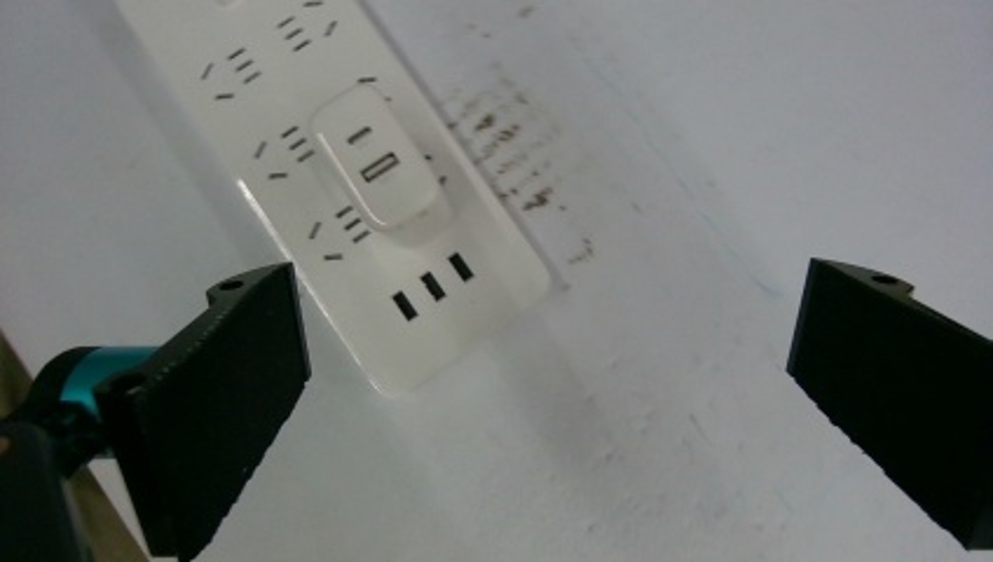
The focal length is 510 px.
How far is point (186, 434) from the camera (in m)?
0.064
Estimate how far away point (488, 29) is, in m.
0.249
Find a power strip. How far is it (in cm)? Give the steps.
Pixel: (422, 270)
Endpoints: (251, 204), (419, 88)
Size in the image = √((419 - 251)² + (204 - 88)²) = 204 px
Actual size ≈ 8.5 cm
Depth = focal length × actual size / size in the image = 510 × 8.5 / 204 = 21.2 cm
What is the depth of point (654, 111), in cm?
24.8
